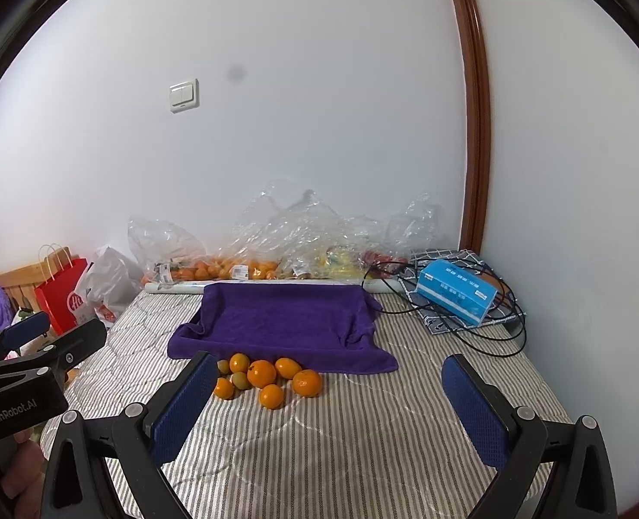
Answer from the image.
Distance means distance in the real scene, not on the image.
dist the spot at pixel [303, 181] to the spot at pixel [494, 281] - 55.8 centimeters.
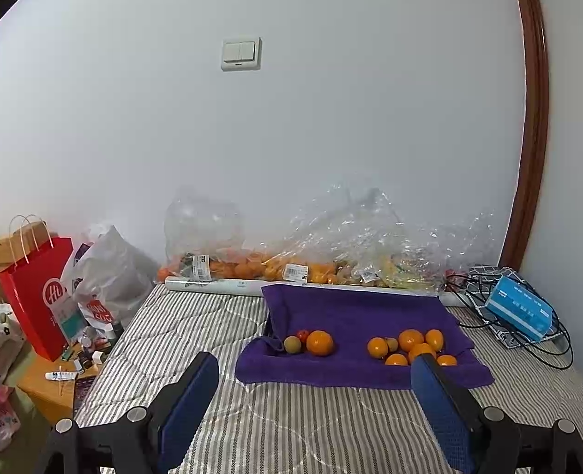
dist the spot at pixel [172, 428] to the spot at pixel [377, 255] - 59.5 centimeters.
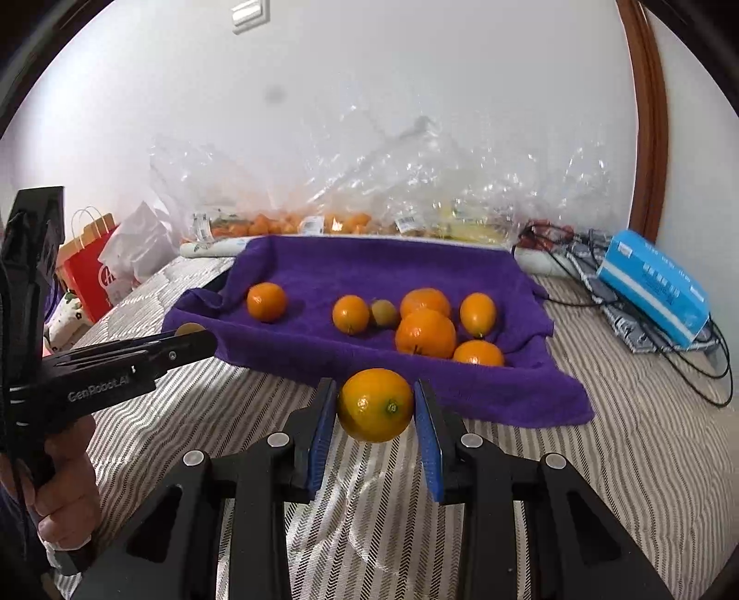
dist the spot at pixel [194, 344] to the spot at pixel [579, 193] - 54.1 centimeters.
